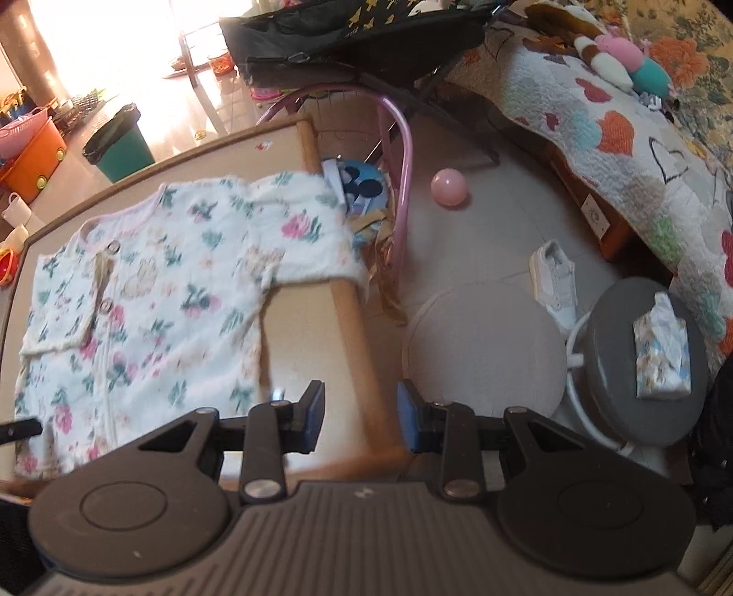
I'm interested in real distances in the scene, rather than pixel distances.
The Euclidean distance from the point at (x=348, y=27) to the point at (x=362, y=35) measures 442 mm.
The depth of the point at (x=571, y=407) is 539 mm.
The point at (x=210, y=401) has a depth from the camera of 212 mm.
